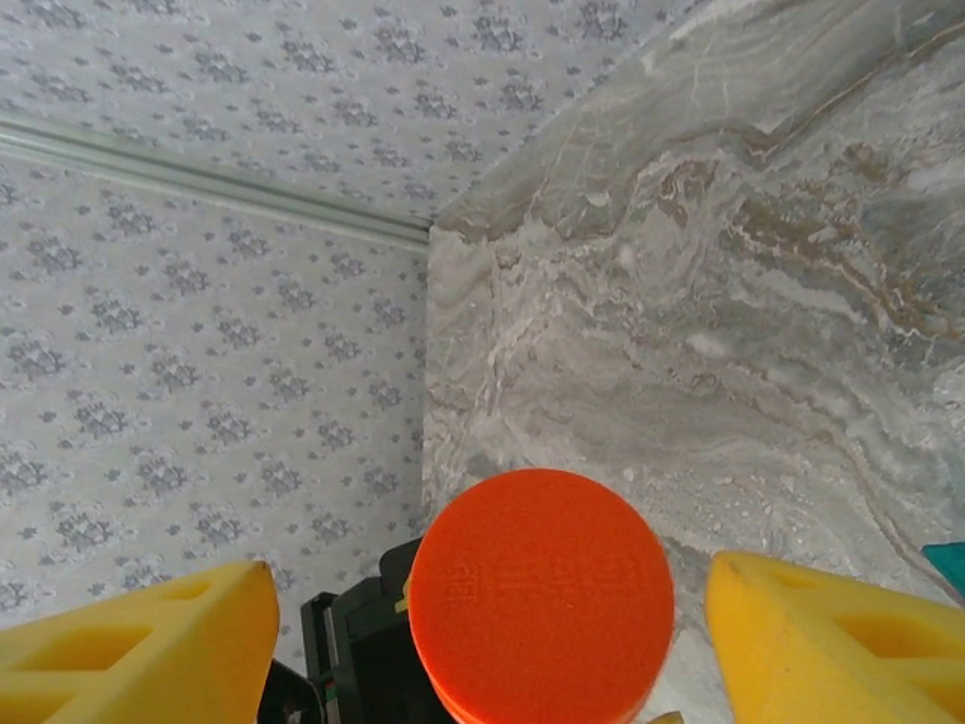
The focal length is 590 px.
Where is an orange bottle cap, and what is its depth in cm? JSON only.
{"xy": [540, 587], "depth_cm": 10.7}
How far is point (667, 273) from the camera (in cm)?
43.4
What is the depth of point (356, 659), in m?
0.190
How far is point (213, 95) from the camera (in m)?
0.584
